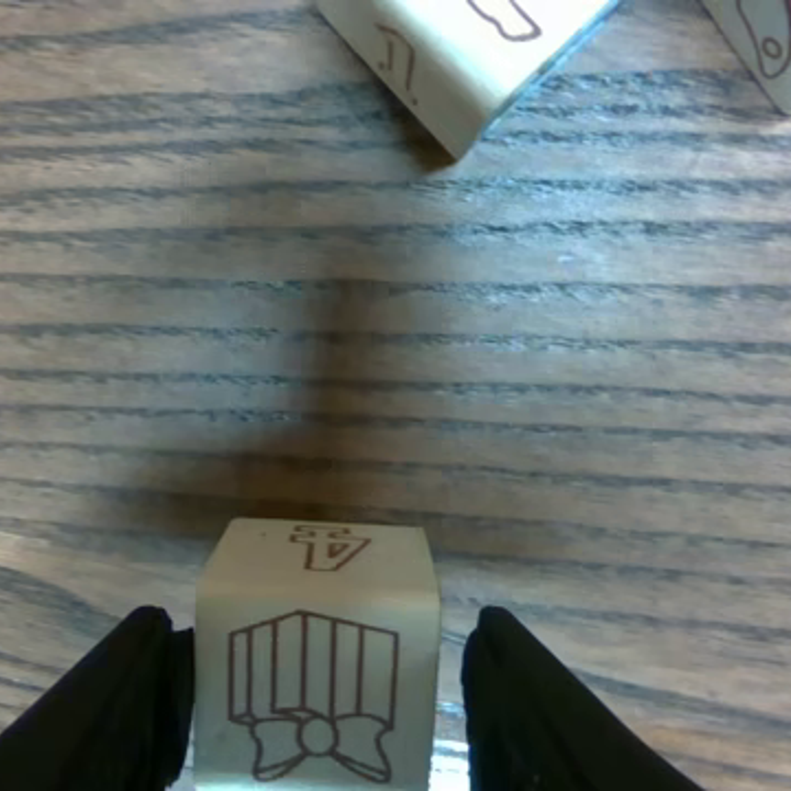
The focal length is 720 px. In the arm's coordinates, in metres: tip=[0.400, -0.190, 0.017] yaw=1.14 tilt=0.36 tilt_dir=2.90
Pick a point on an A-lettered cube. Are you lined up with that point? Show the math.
A-lettered cube: pixel (317, 592)
Going straight down, the gripper lands at: (295, 649)
Error right in the picture: about 0.004 m
Error up in the picture: about 0.012 m
Picture right, in the arm's axes = (cos(yaw), sin(yaw)) = (cos(1.14), sin(1.14)) = (0.418, 0.909)
Picture up, in the arm's axes = (-sin(yaw), cos(yaw)) = (-0.909, 0.418)
Move = error right * picture right + error up * picture up = 0.004 * (0.418, 0.909) + 0.012 * (-0.909, 0.418) = (-0.009, 0.009) m
New position = tip + move = (0.400, -0.190) + (-0.009, 0.009) = (0.391, -0.181) m
Length of the move = sqrt((-0.009)^2 + 0.009^2) = 0.013 m
Lined up (within 0.02 m)? 0.013 < 0.02, so yes
